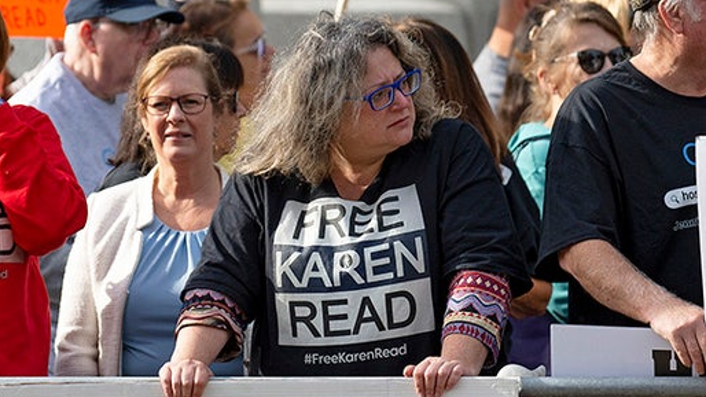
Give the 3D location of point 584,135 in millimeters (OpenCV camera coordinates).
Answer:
(541, -148, 11127)

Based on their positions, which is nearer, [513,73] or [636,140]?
[636,140]

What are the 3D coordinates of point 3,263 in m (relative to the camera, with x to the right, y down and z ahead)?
(-0.86, 0.16, 11.70)

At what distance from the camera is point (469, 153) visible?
36.7ft

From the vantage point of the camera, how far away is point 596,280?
1090 centimetres

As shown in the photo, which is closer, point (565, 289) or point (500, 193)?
point (500, 193)

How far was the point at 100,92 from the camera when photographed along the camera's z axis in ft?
51.9

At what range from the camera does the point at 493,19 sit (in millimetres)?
25994

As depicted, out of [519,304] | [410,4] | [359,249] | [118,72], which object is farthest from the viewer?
[410,4]

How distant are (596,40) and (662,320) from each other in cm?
370

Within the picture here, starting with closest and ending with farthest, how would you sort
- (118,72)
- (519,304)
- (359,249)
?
(359,249) → (519,304) → (118,72)

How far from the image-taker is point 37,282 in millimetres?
12123

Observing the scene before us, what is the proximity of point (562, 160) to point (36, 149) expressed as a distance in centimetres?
130

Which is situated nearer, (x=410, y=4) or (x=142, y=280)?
(x=142, y=280)

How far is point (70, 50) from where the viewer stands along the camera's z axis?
52.0 feet

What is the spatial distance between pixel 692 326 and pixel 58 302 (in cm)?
397

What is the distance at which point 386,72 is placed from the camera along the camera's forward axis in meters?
11.1

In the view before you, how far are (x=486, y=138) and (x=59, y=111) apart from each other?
9.04 feet

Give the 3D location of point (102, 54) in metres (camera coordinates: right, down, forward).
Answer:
(-0.83, -0.48, 15.67)

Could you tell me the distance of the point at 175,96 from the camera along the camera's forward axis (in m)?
12.4

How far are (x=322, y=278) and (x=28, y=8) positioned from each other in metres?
7.30

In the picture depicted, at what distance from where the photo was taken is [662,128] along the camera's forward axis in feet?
36.6

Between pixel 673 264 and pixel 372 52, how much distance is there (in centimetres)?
86
